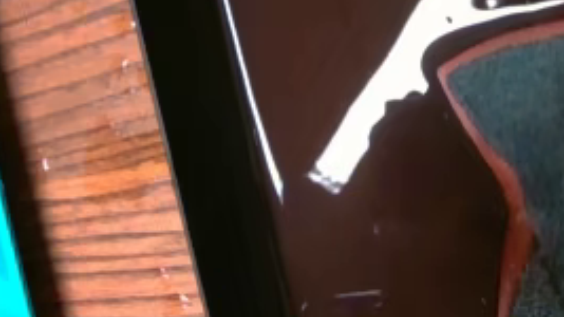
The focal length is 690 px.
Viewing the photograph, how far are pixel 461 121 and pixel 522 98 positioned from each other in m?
0.019

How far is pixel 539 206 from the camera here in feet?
0.544

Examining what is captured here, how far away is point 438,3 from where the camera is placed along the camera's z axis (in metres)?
0.188

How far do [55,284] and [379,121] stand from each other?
0.421ft

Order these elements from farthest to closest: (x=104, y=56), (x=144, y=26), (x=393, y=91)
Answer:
(x=104, y=56) > (x=393, y=91) > (x=144, y=26)

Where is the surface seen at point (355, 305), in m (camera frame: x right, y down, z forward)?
(0.023, 0.045, 0.211)

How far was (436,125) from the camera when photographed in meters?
0.195

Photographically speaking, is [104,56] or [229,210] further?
[104,56]

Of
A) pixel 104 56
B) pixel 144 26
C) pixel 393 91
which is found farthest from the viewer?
pixel 104 56

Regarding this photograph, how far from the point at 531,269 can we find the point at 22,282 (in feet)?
0.525

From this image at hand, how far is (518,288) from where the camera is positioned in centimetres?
17.2

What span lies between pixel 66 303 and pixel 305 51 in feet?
0.405

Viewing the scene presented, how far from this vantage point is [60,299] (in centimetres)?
24.8

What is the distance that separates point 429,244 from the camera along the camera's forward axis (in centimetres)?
20.1

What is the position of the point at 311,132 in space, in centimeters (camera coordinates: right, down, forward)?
(0.9, -0.8, 20.6)

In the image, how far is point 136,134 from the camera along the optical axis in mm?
228

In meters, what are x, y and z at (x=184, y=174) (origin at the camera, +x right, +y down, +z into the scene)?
(-0.024, 0.004, 0.180)

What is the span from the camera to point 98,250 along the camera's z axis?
9.44 inches

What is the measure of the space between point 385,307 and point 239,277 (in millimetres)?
46

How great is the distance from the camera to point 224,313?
18.8 centimetres

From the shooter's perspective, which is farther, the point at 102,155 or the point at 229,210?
the point at 102,155

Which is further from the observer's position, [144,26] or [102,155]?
[102,155]

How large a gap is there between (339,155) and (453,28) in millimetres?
50
